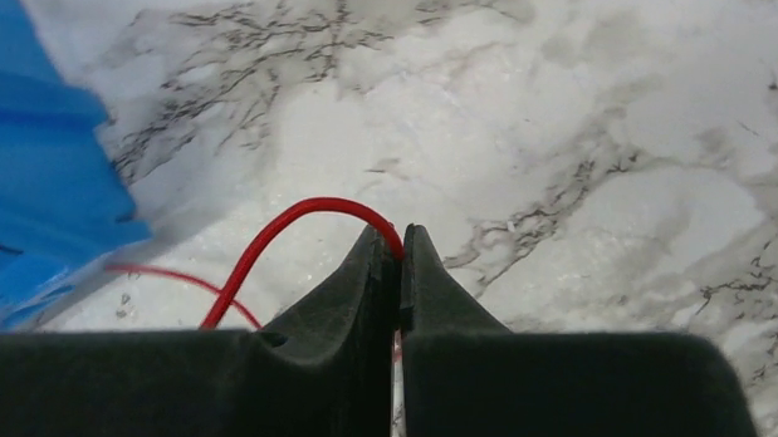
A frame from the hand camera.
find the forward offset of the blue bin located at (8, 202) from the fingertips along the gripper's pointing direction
1.5cm.
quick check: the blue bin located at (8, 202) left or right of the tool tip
Left.
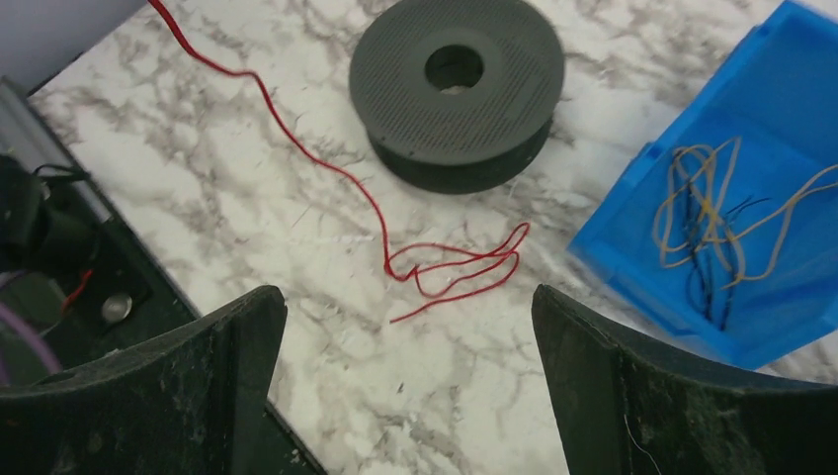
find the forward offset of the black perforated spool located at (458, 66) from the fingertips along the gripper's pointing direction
32.5cm.
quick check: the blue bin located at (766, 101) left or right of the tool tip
Right.
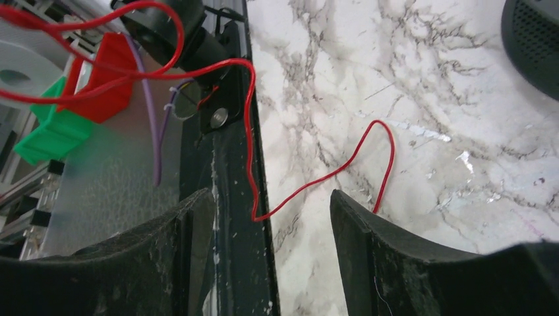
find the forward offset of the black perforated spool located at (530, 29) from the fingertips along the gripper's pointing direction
13.4cm.
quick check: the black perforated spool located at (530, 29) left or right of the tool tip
Right.
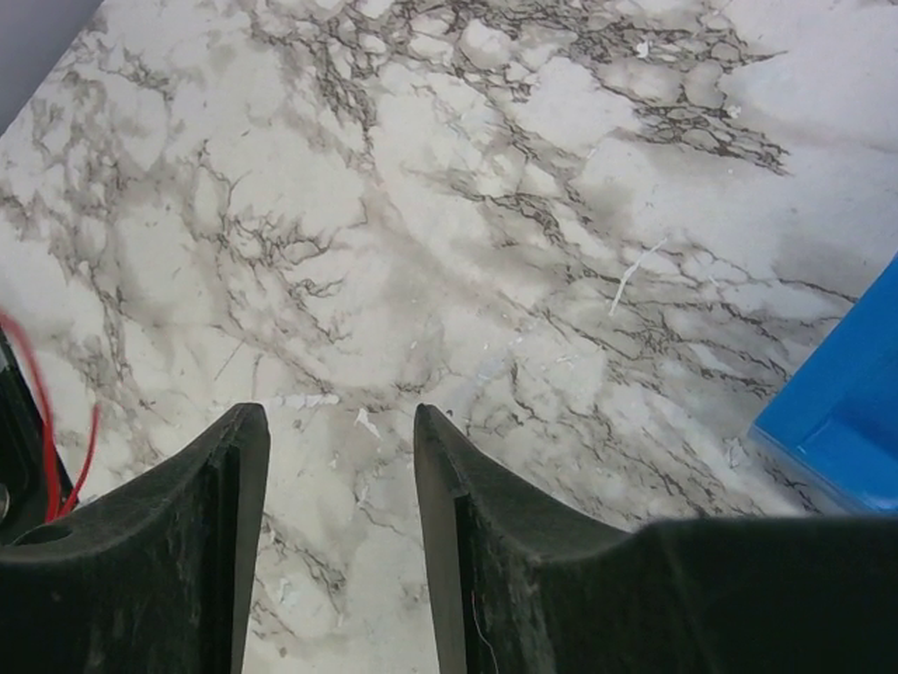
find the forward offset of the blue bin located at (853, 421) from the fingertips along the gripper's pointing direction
1.1cm.
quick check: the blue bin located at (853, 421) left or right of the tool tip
Right.
